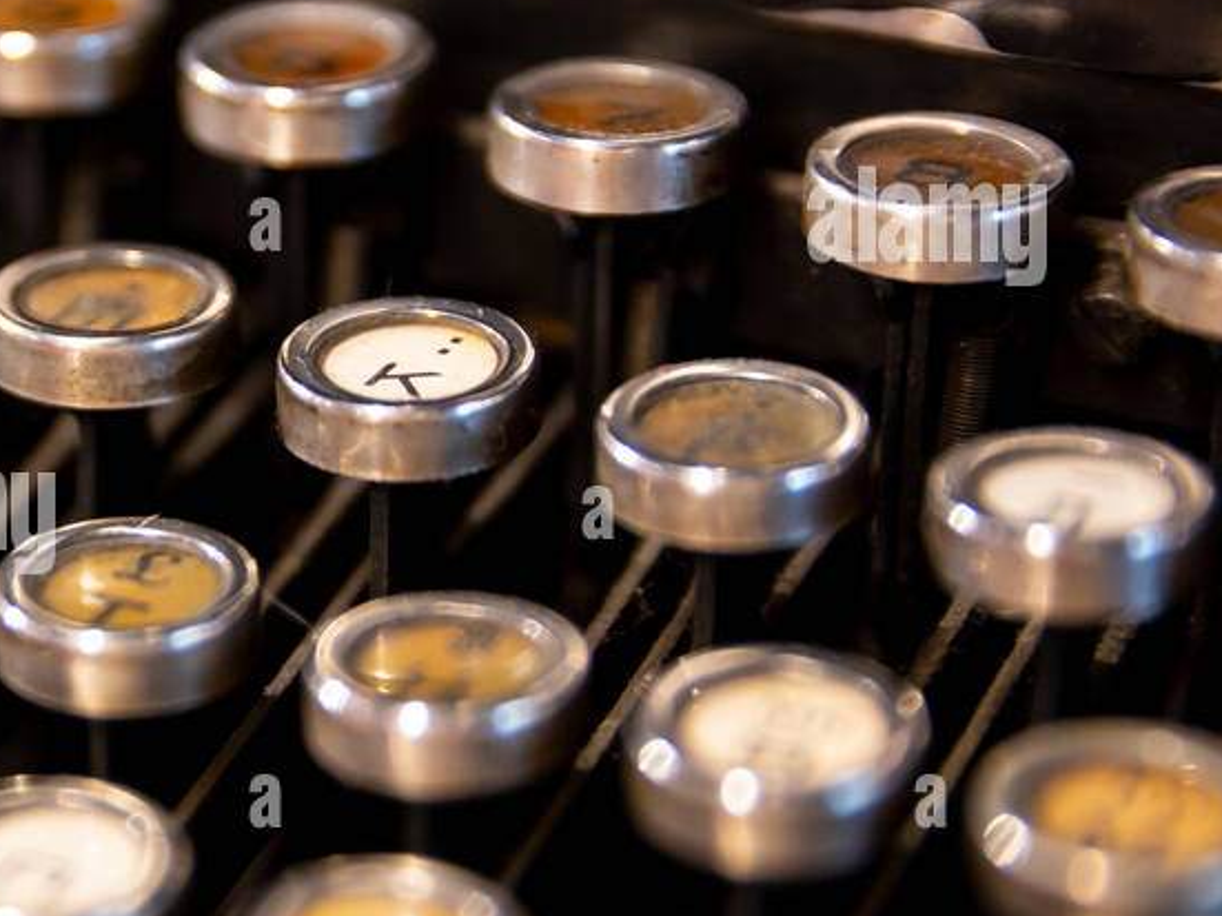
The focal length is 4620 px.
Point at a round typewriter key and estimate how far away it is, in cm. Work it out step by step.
Pixel: (928, 247)
Edges: (888, 597), (945, 114)
Size in the image = √((945 - 888)² + (597 - 114)²) = 486 px
Physical size ≈ 2.5 cm
Depth = focal length × physical size / size in the image = 4620 × 2.5 / 486 = 23.8 cm
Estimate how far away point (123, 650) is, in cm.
22.4
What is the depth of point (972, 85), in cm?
24.3
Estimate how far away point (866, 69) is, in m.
0.246
